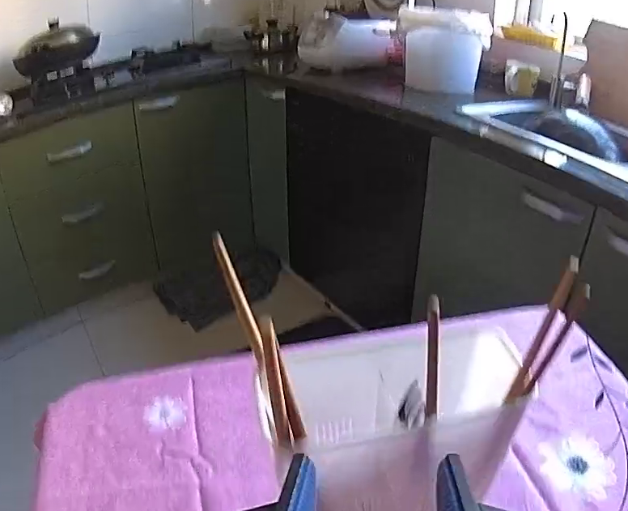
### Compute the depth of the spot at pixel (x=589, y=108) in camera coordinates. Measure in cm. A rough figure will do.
112 cm.

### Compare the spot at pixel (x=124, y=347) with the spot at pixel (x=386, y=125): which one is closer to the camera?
The spot at pixel (x=386, y=125).

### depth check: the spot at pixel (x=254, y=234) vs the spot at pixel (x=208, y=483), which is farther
The spot at pixel (x=254, y=234).

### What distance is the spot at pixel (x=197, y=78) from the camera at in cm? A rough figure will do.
158 cm.

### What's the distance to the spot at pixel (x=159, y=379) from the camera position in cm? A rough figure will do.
47 cm.

